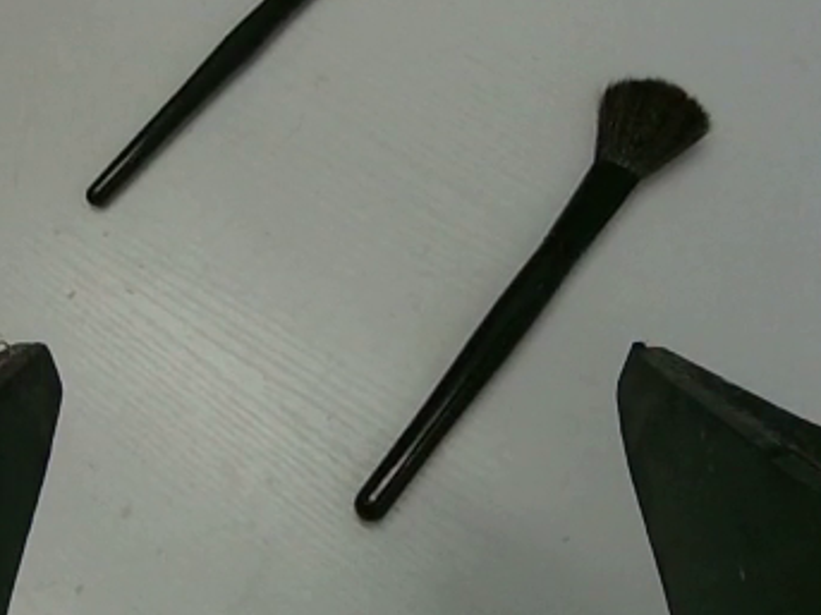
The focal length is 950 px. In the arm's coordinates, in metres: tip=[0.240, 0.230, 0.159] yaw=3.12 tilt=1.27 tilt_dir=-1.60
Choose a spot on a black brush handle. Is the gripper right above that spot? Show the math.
Black brush handle: pixel (604, 190)
Going straight down, the gripper lands at: (334, 504)
Gap right in the picture ≈ 0.094 m
Gap up in the picture ≈ 0.105 m
Picture right, in the arm's axes = (cos(yaw), sin(yaw)) = (cos(3.12), sin(3.12)) = (-1.000, 0.022)
Picture up, in the arm's axes = (-sin(yaw), cos(yaw)) = (-0.022, -1.000)
Move = gap right × picture right + gap up × picture up = 0.094 × (-1.000, 0.022) + 0.105 × (-0.022, -1.000) = (-0.096, -0.103) m
New position = tip + move = (0.240, 0.230) + (-0.096, -0.103) = (0.144, 0.127) m
Distance to move = √((-0.096)² + (-0.103)²) = 0.141 m
Lined up (within 0.02 m)? 0.141 ≥ 0.02, so no
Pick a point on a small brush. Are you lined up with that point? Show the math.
Small brush: pixel (652, 118)
Going straight down, the gripper lands at: (334, 504)
Gap right in the picture ≈ 0.114 m
Gap up in the picture ≈ 0.132 m
Picture right, in the arm's axes = (cos(yaw), sin(yaw)) = (cos(3.12), sin(3.12)) = (-1.000, 0.022)
Picture up, in the arm's axes = (-sin(yaw), cos(yaw)) = (-0.022, -1.000)
Move = gap right × picture right + gap up × picture up = 0.114 × (-1.000, 0.022) + 0.132 × (-0.022, -1.000) = (-0.117, -0.129) m
New position = tip + move = (0.240, 0.230) + (-0.117, -0.129) = (0.123, 0.101) m
Distance to move = √((-0.117)² + (-0.129)²) = 0.174 m
Lined up (within 0.02 m)? 0.174 ≥ 0.02, so no
